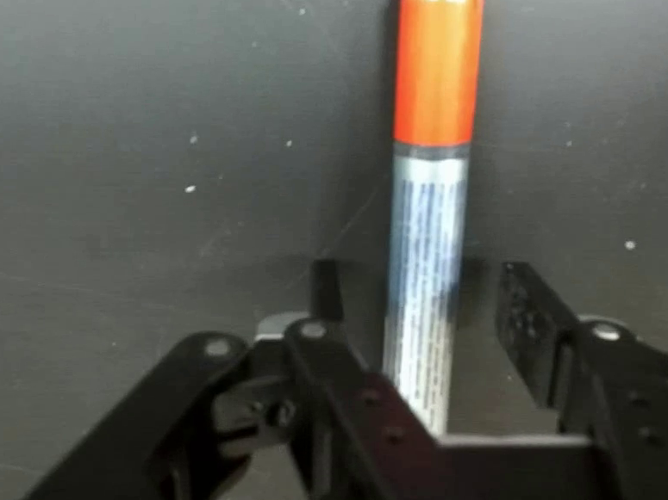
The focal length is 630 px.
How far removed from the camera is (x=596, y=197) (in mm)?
173

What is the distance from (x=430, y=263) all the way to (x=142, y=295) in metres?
0.079

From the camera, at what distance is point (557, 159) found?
16.7cm

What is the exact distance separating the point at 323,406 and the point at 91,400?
114 millimetres

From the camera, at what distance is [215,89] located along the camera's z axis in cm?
15.3

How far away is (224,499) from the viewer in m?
0.205

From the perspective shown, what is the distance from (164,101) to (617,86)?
113 mm

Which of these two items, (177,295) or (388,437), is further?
(177,295)

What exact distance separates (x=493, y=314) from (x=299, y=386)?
8.9 centimetres

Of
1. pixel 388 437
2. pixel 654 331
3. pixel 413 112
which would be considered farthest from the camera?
pixel 654 331

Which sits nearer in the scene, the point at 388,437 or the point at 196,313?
the point at 388,437

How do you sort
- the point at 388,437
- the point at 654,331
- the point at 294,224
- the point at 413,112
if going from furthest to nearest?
the point at 654,331
the point at 294,224
the point at 413,112
the point at 388,437

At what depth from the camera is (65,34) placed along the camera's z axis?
14.5cm

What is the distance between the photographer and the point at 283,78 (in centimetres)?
15.3

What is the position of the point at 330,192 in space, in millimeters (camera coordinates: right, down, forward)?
(-1, -15, 166)

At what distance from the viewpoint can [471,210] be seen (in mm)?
171

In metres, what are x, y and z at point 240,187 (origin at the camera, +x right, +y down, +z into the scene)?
(-0.025, -0.016, 0.163)

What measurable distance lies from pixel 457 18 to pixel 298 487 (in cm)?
14.9

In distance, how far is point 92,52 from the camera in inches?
5.79

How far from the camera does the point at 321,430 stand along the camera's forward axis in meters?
0.101

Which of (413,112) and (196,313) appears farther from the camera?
(196,313)

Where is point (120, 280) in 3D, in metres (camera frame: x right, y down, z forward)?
(-0.059, 0.008, 0.171)

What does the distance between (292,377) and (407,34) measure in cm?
8.0
